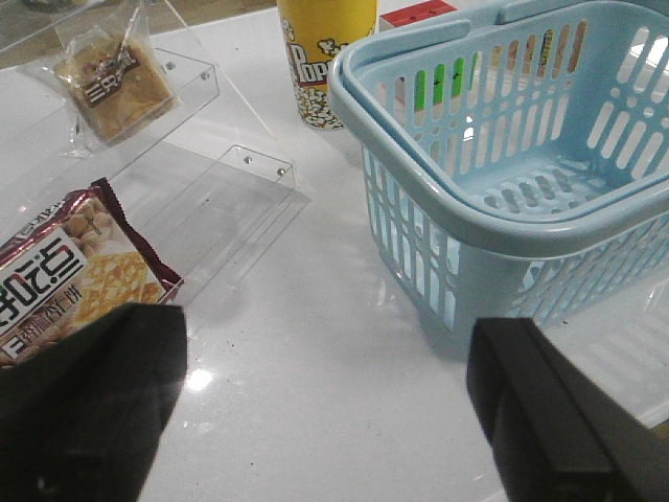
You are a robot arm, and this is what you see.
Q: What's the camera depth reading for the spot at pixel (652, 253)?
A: approximately 40.6 cm
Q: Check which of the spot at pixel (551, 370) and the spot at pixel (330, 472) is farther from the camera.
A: the spot at pixel (330, 472)
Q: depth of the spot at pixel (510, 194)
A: approximately 52.7 cm
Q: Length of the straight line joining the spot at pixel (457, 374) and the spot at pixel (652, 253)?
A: approximately 18.1 cm
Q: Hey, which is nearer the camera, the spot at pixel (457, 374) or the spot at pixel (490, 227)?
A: the spot at pixel (490, 227)
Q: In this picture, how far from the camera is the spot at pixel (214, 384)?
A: approximately 40.6 cm
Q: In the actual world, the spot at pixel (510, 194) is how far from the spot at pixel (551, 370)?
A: approximately 46.5 cm
